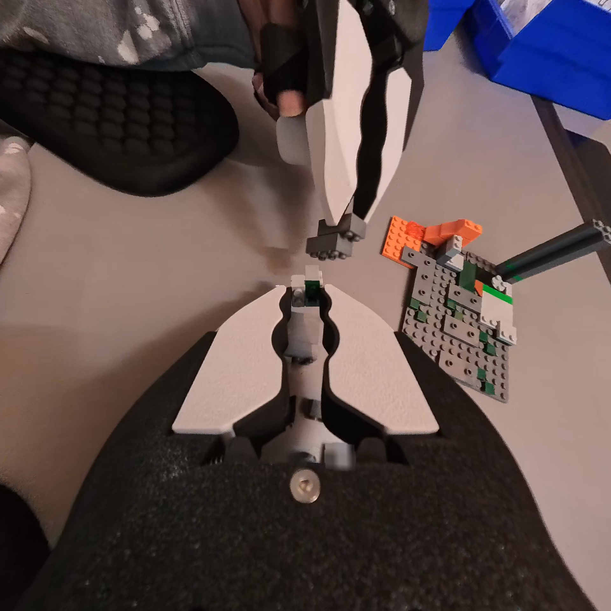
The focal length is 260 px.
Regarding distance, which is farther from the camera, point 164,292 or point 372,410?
point 164,292

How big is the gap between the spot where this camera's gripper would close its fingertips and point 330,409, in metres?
0.08

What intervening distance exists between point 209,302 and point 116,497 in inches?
5.20

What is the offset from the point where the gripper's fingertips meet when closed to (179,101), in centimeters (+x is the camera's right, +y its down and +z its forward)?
(-10.2, -15.7, 6.4)

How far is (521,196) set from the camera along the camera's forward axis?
312mm

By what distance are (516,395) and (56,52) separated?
1.453 ft

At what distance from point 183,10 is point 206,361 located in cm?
24.3

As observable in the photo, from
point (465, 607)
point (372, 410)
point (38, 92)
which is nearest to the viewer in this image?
point (465, 607)

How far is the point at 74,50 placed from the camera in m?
0.19

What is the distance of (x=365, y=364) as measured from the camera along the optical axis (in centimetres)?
8.1

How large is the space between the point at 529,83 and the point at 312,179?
18.21 inches

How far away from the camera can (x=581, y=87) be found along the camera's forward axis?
1.364 feet

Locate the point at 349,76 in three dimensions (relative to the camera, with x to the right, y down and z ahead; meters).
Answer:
(0.021, -0.106, 0.119)

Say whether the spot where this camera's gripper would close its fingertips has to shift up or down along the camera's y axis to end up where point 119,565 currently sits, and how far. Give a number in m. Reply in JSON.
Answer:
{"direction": "down", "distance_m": 0.049}

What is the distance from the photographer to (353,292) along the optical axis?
8.04 inches

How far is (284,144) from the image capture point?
0.16 metres

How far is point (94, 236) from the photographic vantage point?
0.560ft

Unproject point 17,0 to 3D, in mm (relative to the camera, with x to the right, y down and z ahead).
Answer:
(-187, -198, 166)

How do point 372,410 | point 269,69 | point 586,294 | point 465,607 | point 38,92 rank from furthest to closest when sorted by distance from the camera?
point 586,294
point 38,92
point 269,69
point 372,410
point 465,607

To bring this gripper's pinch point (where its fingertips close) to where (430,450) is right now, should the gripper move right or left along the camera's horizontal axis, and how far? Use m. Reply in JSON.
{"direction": "right", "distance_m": 0.029}

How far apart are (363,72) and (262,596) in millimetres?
181

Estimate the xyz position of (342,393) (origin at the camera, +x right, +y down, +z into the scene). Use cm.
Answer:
(1.0, 2.5, 7.2)

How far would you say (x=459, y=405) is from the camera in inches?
2.70

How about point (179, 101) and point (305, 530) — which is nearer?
point (305, 530)

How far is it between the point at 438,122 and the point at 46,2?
0.38 metres

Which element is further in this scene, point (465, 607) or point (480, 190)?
point (480, 190)

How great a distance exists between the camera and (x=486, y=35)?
1.346ft
